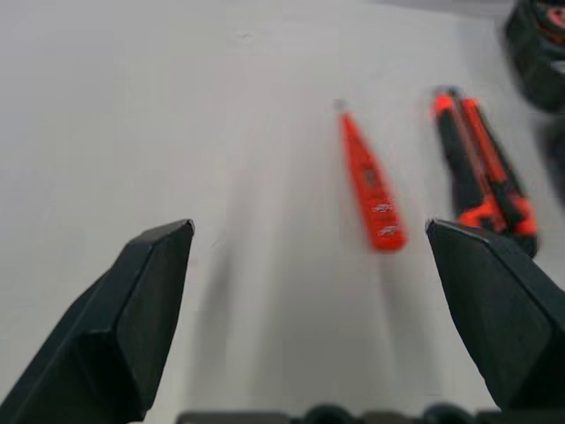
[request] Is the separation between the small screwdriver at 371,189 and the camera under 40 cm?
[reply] Yes
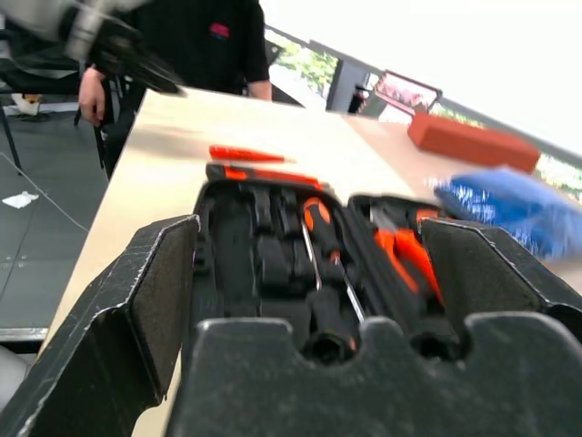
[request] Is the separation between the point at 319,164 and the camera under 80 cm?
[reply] Yes
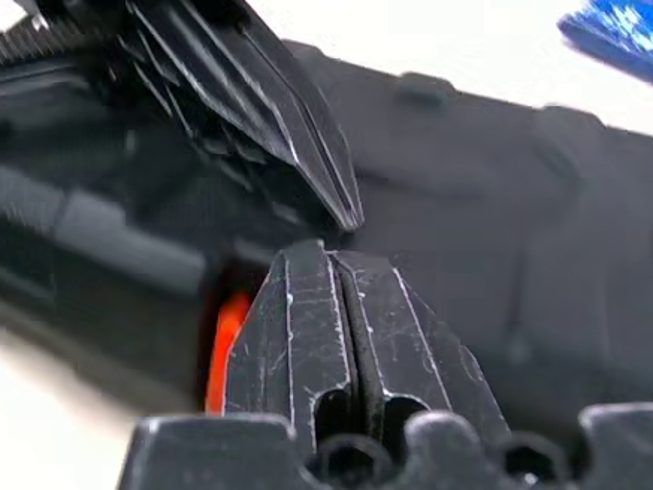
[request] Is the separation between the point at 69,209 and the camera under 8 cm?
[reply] No
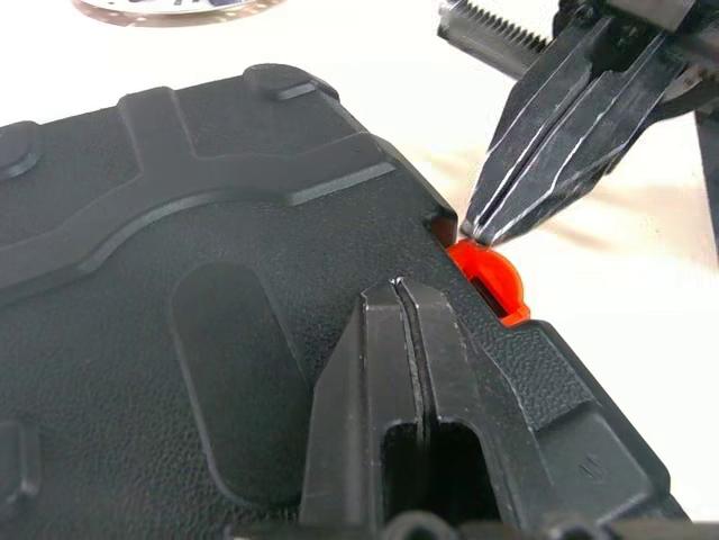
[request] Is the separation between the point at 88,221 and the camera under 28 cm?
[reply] Yes
